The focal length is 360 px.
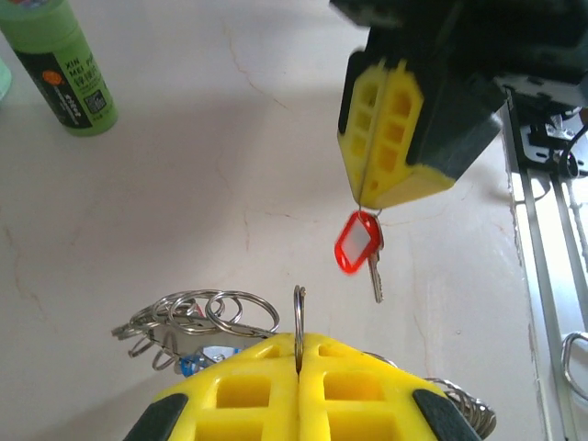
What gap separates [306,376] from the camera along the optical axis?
0.231ft

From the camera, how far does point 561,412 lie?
233 mm

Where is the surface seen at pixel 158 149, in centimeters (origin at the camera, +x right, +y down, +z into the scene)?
(-12.3, -6.4, 32.5)

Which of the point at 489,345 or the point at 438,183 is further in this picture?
the point at 489,345

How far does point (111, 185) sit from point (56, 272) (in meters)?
0.082

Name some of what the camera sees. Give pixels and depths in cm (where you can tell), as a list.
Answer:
- red-headed key (358,243)
- silvery keyring (299,310)
- green bottle (65,70): 27.3 cm
- metal rail (541,230): 31.0 cm

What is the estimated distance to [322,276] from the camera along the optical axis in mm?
271

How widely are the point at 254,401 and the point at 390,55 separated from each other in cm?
13.4

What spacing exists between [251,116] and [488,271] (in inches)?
9.95

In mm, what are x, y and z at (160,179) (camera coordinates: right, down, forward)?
(-114, -34, 308)

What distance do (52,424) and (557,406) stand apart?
1.032ft

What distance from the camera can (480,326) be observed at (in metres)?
0.259

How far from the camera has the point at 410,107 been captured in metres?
0.147

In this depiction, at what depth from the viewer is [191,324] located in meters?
0.128

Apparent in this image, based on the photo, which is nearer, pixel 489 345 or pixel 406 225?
pixel 489 345

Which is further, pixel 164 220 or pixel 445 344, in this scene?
pixel 164 220

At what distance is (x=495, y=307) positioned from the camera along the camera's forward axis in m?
0.268

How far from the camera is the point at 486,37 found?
0.128m
